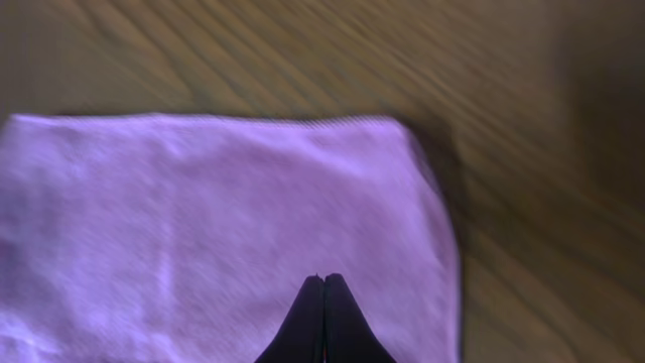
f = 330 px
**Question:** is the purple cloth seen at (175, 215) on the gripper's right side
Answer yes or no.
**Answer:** No

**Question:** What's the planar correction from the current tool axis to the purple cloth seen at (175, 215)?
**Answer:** Left 89mm; down 32mm

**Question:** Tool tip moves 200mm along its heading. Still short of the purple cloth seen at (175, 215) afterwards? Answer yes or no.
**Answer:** No

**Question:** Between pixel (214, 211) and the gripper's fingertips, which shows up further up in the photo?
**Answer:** Pixel (214, 211)

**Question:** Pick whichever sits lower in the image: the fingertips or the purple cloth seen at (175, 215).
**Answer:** The fingertips

